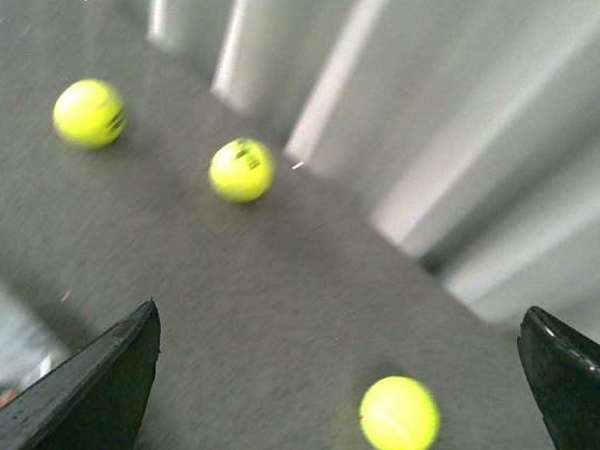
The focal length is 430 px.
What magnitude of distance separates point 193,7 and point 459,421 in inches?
23.35

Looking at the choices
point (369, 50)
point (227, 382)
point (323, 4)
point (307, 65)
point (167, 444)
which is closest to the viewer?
point (167, 444)

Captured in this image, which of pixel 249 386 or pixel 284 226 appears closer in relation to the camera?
pixel 249 386

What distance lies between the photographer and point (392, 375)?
1.478 feet

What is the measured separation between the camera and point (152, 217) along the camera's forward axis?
46.1cm

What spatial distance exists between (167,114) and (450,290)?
0.44 metres

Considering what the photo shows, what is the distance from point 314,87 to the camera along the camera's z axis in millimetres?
534

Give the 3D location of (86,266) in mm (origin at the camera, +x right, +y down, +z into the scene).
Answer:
(-202, 39, 405)

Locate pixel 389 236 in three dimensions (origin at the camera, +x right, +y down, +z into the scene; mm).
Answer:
(118, 16, 572)

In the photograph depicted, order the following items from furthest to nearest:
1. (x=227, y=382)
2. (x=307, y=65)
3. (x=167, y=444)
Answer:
(x=307, y=65) → (x=227, y=382) → (x=167, y=444)

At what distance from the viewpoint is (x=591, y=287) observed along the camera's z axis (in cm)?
44.4

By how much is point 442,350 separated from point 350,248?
0.16 m

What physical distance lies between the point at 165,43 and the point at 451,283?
20.84 inches

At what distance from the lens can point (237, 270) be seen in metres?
0.46

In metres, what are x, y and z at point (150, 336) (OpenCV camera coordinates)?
(-0.033, 0.025, 0.095)

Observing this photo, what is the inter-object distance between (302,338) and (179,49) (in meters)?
0.45

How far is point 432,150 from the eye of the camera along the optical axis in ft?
1.60

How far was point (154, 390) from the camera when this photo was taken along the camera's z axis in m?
0.36

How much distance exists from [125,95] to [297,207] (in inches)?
10.45

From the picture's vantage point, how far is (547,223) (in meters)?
0.45

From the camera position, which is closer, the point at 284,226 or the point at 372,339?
the point at 372,339

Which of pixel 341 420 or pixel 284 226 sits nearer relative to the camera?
pixel 341 420

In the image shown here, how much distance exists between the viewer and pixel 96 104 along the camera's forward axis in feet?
1.48
